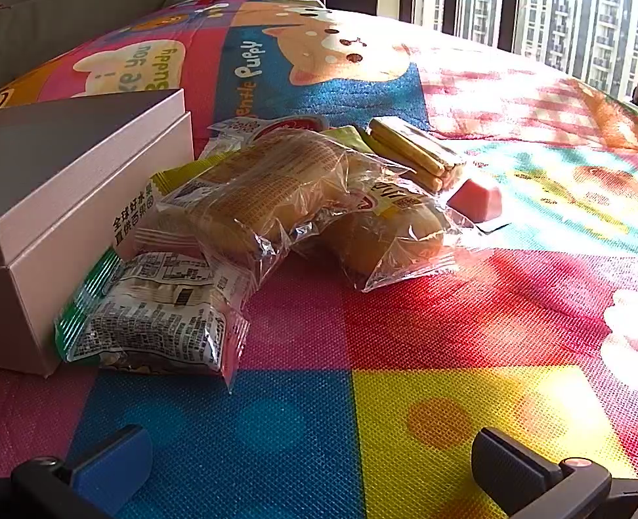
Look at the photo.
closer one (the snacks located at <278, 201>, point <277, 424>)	point <277, 424>
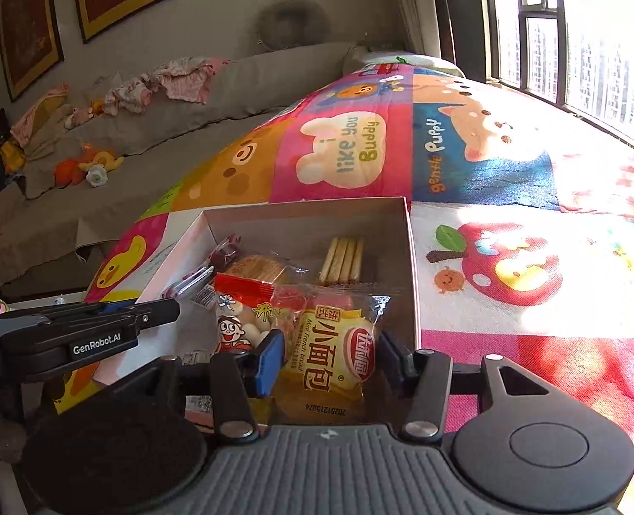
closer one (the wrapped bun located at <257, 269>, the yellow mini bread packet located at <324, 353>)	the yellow mini bread packet
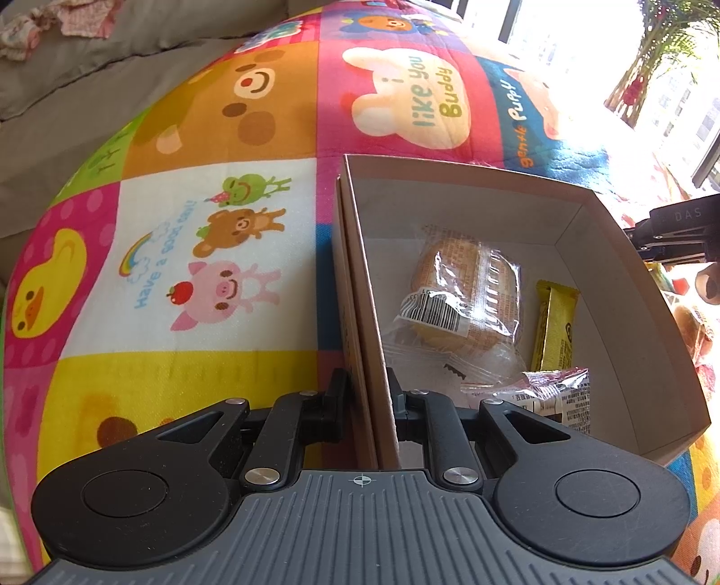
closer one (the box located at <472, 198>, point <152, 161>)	the box located at <472, 198>
